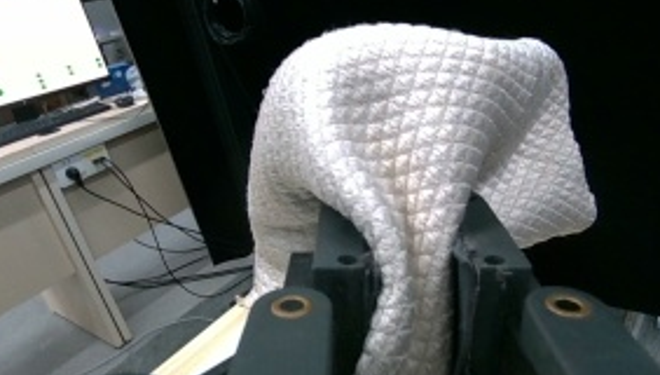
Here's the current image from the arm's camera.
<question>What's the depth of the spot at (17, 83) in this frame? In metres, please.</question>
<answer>about 1.752 m</answer>
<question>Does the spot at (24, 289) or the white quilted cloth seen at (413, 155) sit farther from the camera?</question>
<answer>the spot at (24, 289)</answer>
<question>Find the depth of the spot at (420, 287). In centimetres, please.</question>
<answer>about 8.7 cm</answer>
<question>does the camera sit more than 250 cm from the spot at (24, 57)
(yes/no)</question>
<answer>no</answer>
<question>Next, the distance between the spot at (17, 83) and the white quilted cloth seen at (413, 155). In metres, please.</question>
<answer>about 2.002 m</answer>
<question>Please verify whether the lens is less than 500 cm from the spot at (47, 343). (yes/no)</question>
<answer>yes</answer>
